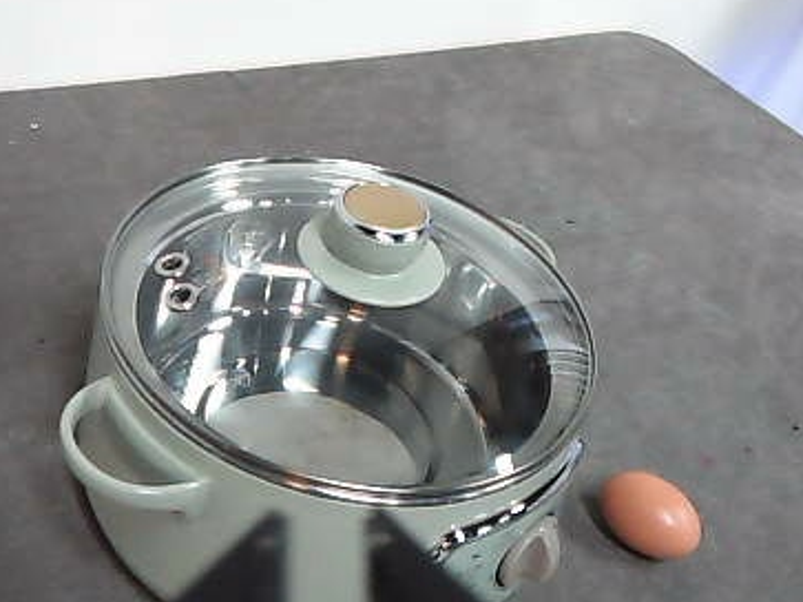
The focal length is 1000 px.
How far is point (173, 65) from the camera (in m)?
0.88
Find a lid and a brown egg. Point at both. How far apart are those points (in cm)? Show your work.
Lid: at (332, 377), depth: about 58.2 cm
Brown egg: at (651, 514), depth: about 56.3 cm
Gap across the image: about 19.3 cm
Depth gap = 58.2 - 56.3 = 1.9 cm
Total distance = sqrt(gap across the image^2 + depth gap^2) = sqrt(19.3^2 + 1.9^2) = 19.4 cm
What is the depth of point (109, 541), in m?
0.51
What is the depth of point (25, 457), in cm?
54.1
